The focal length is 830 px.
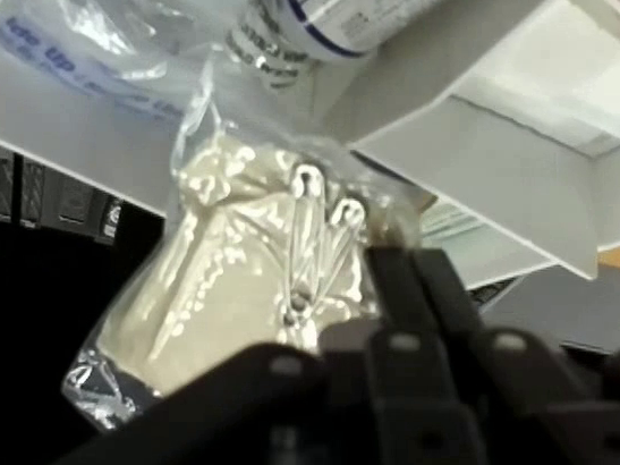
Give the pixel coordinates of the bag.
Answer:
(215, 282)

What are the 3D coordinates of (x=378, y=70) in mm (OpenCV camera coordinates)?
(17, -41, 211)

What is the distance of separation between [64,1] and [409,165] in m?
0.104

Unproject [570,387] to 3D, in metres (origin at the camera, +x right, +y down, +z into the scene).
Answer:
(0.036, 0.021, 0.118)

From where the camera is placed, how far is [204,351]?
16.4cm

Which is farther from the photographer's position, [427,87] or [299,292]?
[427,87]

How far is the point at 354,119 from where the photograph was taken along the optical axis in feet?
0.702

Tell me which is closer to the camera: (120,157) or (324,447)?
(324,447)

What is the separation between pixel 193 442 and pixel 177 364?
0.065 meters

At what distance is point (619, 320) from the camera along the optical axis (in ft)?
4.222

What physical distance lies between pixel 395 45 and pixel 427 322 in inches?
3.71

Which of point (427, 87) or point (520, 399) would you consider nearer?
point (520, 399)

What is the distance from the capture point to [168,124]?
25.8 cm

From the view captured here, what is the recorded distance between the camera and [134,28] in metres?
0.213

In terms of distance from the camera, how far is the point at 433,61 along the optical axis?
0.193m

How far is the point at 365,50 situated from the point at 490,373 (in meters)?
0.110

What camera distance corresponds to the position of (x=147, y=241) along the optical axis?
30.74 inches

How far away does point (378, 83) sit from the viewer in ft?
0.689
